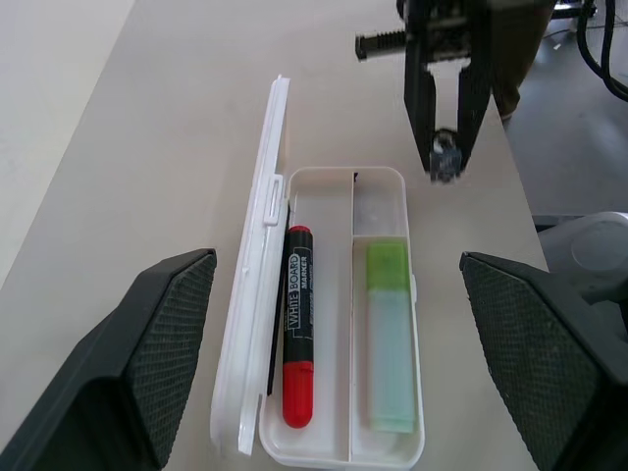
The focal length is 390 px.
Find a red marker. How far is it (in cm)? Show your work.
Position in the image: (297, 340)
Edges: (297, 428), (300, 226)
Apparent size = √((300 - 297)² + (428 - 226)²) = 202 px
Physical size ≈ 12.2 cm
Depth = focal length · physical size / apparent size = 390 · 12.2 / 202 = 23.6 cm
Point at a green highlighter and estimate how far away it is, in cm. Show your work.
Position in the image: (390, 334)
Edges: (383, 239), (393, 432)
Apparent size = √((393 - 383)² + (432 - 239)²) = 193 px
Physical size ≈ 11.6 cm
Depth = focal length · physical size / apparent size = 390 · 11.6 / 193 = 23.4 cm
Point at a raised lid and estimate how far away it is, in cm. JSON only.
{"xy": [257, 295], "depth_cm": 14.9}
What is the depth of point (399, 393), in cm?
21.4
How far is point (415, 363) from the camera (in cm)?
22.1
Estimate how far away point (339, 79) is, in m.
0.354
